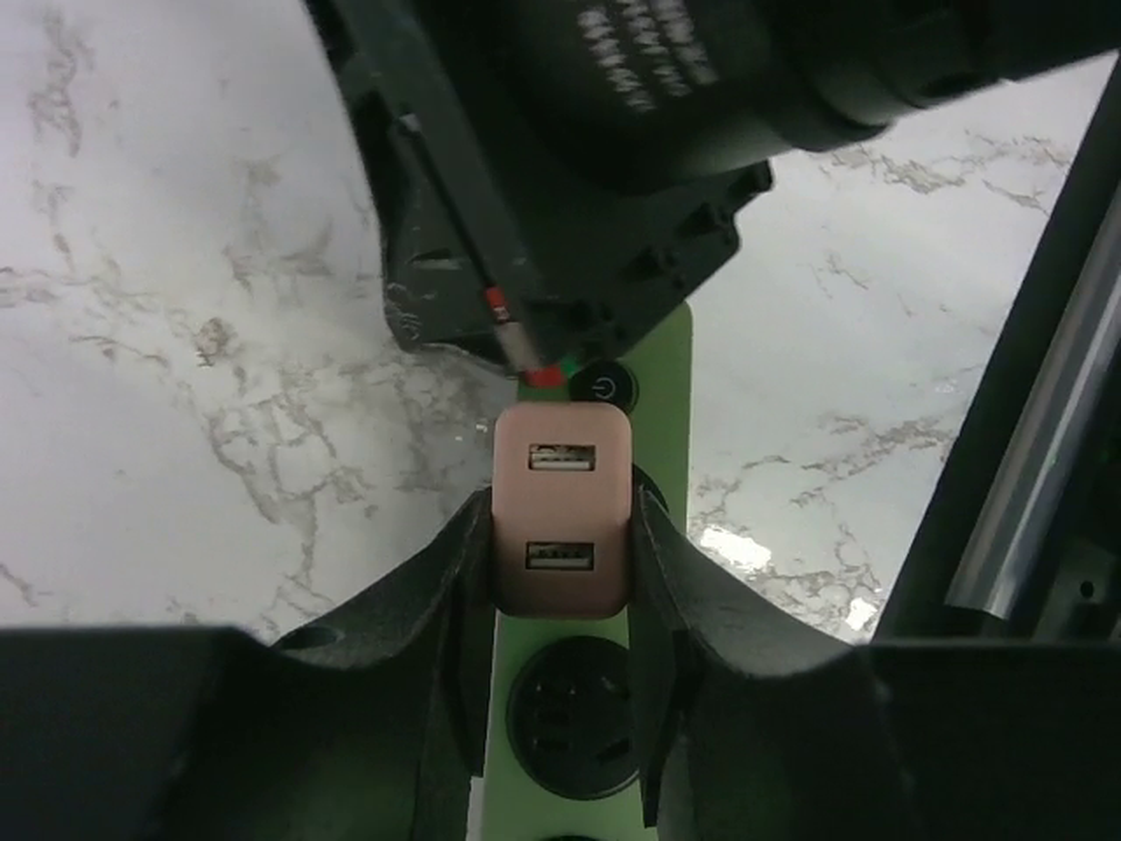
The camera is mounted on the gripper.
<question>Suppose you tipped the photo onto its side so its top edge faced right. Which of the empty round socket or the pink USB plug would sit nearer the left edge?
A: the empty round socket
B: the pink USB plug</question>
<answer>A</answer>
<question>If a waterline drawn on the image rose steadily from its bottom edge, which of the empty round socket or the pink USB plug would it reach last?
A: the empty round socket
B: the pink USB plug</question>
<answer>B</answer>
